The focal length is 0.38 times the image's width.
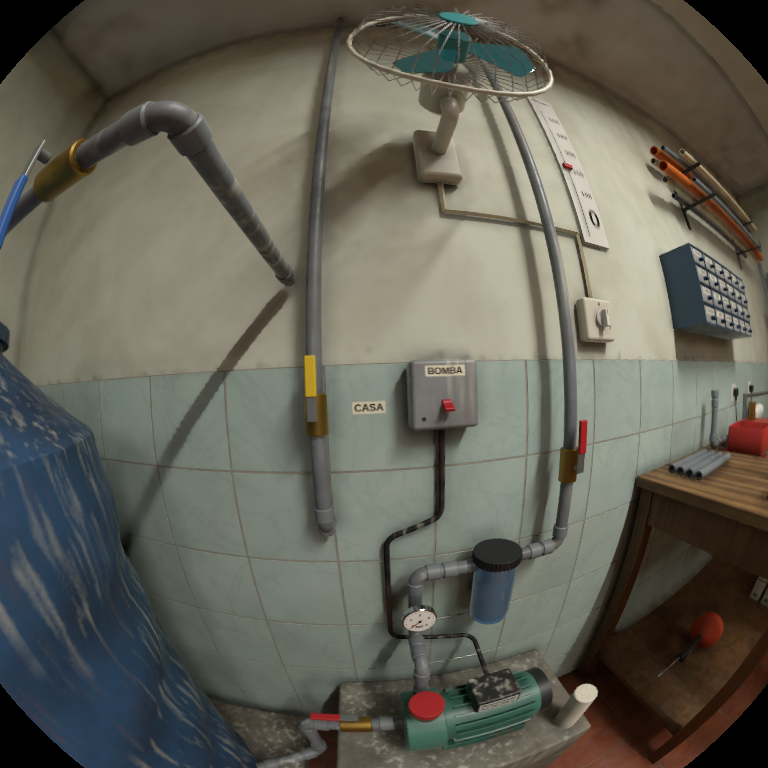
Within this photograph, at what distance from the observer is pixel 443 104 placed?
0.377 metres

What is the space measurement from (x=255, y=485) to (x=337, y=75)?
1.142 metres

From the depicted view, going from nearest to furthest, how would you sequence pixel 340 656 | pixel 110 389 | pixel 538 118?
pixel 110 389, pixel 340 656, pixel 538 118

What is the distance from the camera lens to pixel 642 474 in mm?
568

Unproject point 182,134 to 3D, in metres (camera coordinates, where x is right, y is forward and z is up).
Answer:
(-0.145, 0.120, 0.180)

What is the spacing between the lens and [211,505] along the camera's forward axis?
0.505m

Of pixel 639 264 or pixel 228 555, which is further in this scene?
pixel 639 264

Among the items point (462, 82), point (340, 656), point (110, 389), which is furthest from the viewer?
point (340, 656)

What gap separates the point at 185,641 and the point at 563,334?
1281 millimetres

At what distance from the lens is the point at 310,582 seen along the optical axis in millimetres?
518

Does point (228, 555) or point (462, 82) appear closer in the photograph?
point (462, 82)

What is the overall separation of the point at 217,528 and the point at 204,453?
16.9 centimetres

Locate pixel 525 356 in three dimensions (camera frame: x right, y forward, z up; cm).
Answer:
(29.1, 55.5, 5.7)

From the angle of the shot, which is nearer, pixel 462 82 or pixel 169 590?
pixel 462 82

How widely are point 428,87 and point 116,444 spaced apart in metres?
1.040

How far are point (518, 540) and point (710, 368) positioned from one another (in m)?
1.032

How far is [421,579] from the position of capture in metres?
0.460

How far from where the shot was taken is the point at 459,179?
51.8 centimetres

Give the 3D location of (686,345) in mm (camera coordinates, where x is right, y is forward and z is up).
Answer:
(1017, 604, 129)

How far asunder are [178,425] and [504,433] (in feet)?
2.191

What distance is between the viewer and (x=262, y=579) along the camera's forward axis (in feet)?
1.676

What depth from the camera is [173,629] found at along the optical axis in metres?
0.486

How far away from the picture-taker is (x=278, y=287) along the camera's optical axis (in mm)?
522
